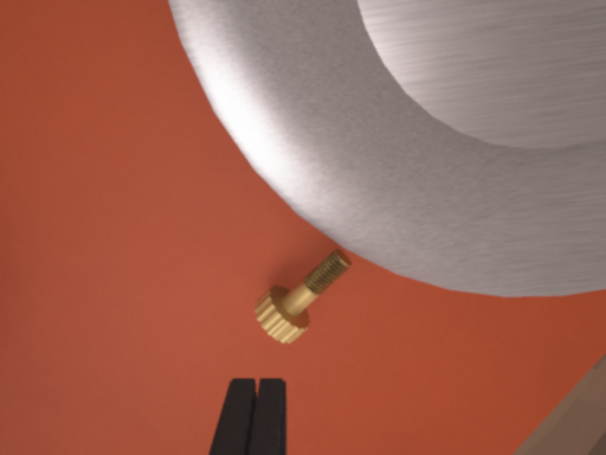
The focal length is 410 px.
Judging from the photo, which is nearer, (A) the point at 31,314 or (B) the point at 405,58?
(B) the point at 405,58

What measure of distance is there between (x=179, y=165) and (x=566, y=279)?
128mm

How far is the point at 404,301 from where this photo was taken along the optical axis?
0.495ft

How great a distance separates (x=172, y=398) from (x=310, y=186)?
0.116 meters

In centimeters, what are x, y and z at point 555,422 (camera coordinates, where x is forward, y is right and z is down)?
(17.7, 11.0, 8.5)

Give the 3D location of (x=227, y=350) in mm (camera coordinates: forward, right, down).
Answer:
(162, -30, 49)

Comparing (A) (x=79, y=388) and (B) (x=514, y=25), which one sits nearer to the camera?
(B) (x=514, y=25)

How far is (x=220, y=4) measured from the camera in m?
0.100

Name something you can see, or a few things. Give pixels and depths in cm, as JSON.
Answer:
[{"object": "bolt", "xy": [288, 307], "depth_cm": 13.7}]

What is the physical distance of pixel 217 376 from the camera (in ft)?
0.549

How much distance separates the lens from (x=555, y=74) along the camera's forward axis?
11.4cm

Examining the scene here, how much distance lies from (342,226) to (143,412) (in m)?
0.127

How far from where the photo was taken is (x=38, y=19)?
114mm

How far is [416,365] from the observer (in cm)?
16.3

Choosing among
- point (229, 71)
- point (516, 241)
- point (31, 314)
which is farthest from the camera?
point (31, 314)

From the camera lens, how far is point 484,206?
0.124 m

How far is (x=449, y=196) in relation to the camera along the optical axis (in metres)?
0.123

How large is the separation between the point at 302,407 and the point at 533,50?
0.154m
